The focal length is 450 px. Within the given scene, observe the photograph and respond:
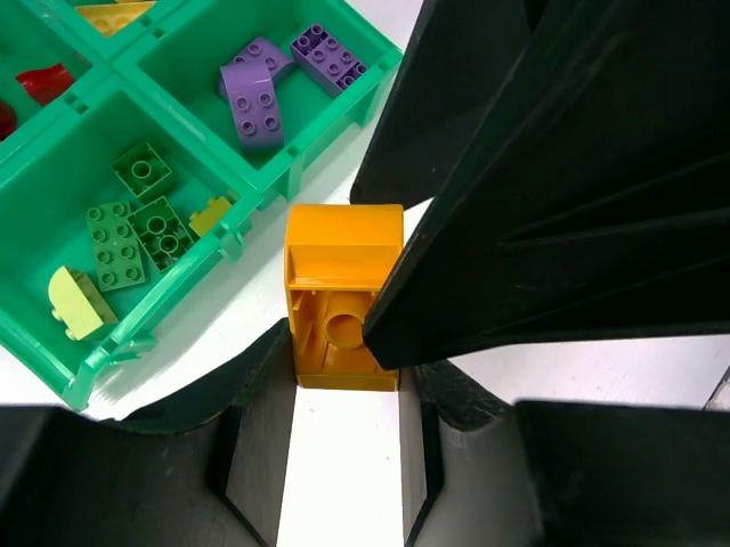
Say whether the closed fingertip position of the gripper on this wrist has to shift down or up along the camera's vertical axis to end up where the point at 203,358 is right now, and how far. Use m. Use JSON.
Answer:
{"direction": "down", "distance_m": 0.041}

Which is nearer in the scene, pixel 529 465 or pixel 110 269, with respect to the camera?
pixel 529 465

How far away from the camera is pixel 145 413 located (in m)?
0.073

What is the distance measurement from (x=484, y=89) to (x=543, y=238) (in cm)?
7.0

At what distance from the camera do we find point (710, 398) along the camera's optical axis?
0.390m

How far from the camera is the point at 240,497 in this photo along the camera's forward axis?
7.8cm

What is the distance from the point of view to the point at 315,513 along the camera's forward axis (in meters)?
0.328

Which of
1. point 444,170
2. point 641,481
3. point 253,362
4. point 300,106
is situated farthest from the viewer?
point 300,106

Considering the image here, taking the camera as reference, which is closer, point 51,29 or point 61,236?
point 51,29

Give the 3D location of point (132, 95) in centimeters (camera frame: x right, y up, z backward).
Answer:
(-13.8, 11.3, -26.8)

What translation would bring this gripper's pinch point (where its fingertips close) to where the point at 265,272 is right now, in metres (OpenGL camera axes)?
(-0.068, 0.023, -0.196)

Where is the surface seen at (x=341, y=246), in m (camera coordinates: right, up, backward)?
(-0.005, 0.009, -0.116)

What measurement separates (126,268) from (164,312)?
0.044 meters

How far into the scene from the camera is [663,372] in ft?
1.261

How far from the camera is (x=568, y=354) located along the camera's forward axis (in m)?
0.373

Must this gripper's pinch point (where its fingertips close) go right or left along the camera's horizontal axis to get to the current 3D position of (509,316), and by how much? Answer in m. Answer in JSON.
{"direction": "right", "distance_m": 0.034}

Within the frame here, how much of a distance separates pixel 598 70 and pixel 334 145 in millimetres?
333

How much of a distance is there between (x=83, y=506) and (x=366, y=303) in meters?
0.089

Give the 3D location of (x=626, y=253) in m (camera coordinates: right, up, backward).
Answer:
(0.043, 0.004, -0.071)

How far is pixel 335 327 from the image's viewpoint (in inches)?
5.19

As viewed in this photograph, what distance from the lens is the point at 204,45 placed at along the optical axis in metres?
0.306

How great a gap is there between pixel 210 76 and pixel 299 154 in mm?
126

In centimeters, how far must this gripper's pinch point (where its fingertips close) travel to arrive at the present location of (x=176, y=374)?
22.6

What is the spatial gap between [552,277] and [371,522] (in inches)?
12.47

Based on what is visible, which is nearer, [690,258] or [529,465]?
[529,465]

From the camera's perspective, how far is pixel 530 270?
0.244 ft

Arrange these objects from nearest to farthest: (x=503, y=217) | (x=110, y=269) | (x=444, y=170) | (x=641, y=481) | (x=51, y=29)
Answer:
(x=641, y=481) < (x=503, y=217) < (x=444, y=170) < (x=51, y=29) < (x=110, y=269)
